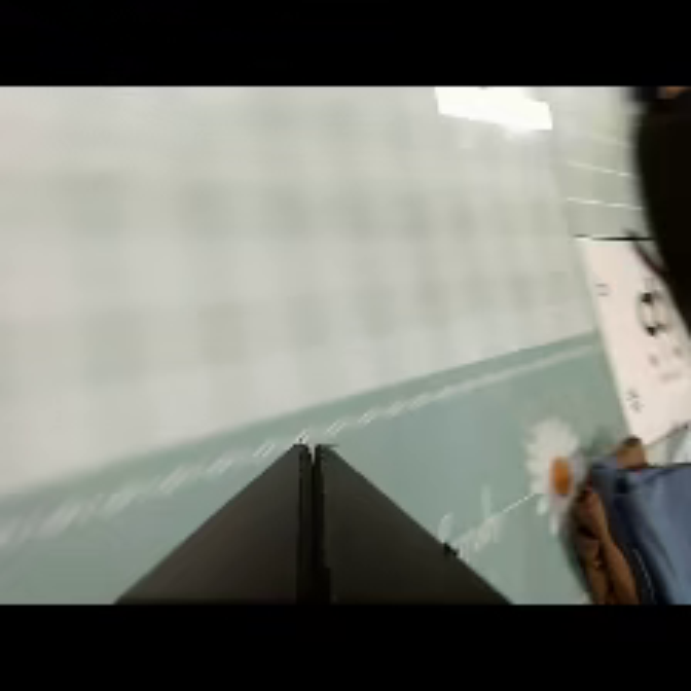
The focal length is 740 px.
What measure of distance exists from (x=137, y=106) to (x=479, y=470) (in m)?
0.383

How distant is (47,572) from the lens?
1.168 ft

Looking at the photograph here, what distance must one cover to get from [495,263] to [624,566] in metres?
0.305

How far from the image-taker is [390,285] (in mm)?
579

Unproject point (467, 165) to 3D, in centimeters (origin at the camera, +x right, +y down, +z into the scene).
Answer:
(13.7, -18.2, 70.0)

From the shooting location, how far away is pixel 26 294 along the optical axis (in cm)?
37.3

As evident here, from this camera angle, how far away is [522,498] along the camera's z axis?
2.129 ft

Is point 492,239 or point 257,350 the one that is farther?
point 492,239

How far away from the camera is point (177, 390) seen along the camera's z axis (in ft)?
1.394

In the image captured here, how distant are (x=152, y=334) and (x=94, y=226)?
0.221ft

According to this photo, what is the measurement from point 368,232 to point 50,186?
25.4 centimetres

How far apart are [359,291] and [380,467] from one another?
0.130m

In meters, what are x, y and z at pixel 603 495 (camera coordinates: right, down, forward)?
(0.267, 0.131, 0.703)

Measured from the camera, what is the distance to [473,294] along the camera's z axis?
0.660 meters

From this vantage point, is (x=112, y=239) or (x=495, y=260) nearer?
(x=112, y=239)

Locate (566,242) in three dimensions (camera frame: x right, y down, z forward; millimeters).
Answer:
(269, -127, 817)

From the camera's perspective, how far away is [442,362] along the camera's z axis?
0.607m

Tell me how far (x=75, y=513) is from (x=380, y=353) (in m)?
0.262

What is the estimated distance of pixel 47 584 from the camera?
13.96 inches

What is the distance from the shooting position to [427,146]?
0.658 metres

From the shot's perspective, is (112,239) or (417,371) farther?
(417,371)
